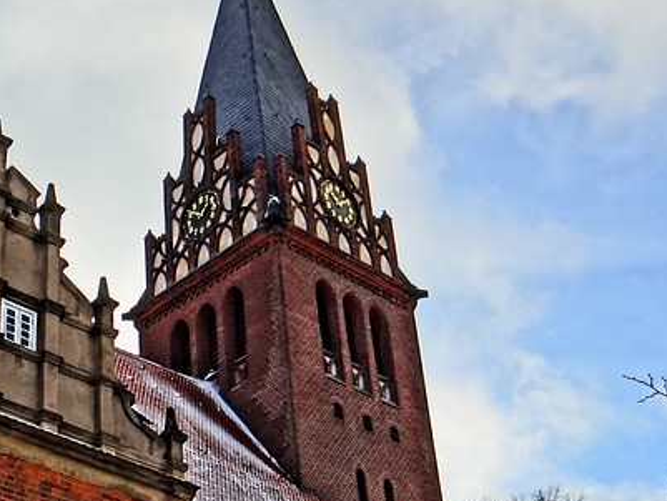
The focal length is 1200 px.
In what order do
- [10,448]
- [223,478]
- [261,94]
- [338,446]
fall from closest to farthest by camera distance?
[10,448]
[223,478]
[338,446]
[261,94]

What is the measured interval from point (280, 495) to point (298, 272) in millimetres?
5756

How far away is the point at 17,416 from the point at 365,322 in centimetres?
1480

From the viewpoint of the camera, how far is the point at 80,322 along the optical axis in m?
12.1

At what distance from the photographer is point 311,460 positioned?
70.3ft

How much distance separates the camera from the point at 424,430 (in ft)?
80.8

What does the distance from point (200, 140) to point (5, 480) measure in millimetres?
18539

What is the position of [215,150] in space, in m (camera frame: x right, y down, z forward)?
(-2.71, -2.26, 27.54)

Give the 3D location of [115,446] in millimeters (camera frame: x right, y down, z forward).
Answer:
(-2156, 1945, 11636)

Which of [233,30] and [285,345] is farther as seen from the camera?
[233,30]

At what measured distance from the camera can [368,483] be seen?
22.2m

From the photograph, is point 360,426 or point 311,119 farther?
point 311,119

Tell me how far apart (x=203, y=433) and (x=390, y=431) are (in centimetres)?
516

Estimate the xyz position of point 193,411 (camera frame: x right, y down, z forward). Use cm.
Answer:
(-241, 280, 2054)

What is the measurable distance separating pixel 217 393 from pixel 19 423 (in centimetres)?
1280

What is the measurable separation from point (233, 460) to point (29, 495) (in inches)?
366

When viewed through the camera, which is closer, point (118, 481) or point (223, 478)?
point (118, 481)

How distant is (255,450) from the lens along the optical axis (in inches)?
838

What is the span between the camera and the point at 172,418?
12540 mm

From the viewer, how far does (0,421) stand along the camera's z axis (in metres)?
10.4

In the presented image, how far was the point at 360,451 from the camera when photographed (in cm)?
2258

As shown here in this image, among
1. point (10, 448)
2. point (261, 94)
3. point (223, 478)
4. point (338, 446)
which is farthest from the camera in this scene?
point (261, 94)

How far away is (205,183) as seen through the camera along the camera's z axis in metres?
27.1
